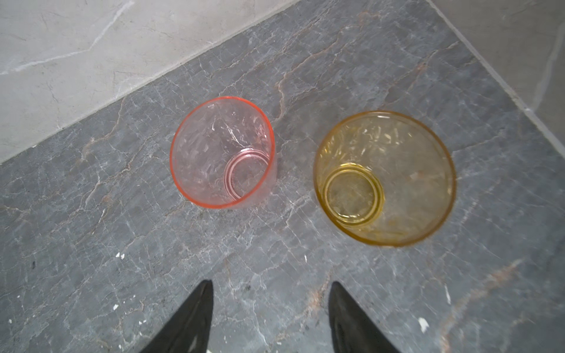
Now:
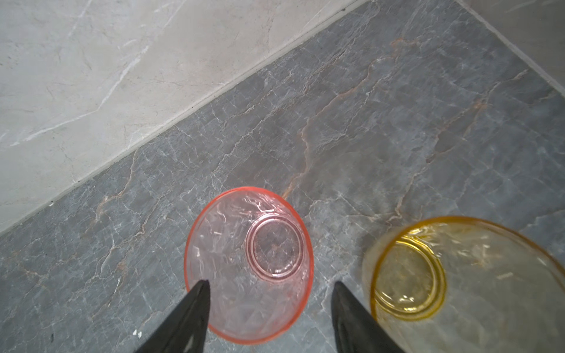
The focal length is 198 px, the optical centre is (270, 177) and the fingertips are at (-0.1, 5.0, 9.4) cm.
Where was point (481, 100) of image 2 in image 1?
[422, 63]
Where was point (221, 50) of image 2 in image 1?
[210, 6]
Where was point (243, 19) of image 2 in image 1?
out of view
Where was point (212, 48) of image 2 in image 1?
[202, 4]
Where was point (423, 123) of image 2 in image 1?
[378, 79]
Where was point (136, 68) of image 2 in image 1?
[129, 10]
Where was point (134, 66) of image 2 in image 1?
[128, 8]
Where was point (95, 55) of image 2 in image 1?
out of view
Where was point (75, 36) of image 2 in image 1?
out of view
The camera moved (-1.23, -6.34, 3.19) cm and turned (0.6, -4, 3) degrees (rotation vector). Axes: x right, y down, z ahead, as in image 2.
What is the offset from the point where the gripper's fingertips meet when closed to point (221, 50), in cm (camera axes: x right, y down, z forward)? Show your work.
Match in image 1: (210, 6)
Lens distortion: small, but non-square pixels can throw off triangulation
Estimated depth ~ 24.4 cm
Right of the camera ~ -6.0 cm
Down from the camera ~ -14.7 cm
Offset = (right, down, depth) - fingertips = (-6.0, -14.7, 24.4) - (-0.1, 5.0, 9.4) = (-5.9, -19.7, 15.0) cm
Between the fingers? no
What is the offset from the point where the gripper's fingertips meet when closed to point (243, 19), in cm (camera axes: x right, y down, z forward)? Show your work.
Match in image 1: out of view, so can't triangulate
Estimated depth ~ 22.6 cm
Right of the camera ~ -3.0 cm
Down from the camera ~ -16.9 cm
Offset = (right, down, depth) - fingertips = (-3.0, -16.9, 22.6) - (-0.1, 5.0, 9.4) = (-2.9, -21.9, 13.2) cm
Between the fingers? no
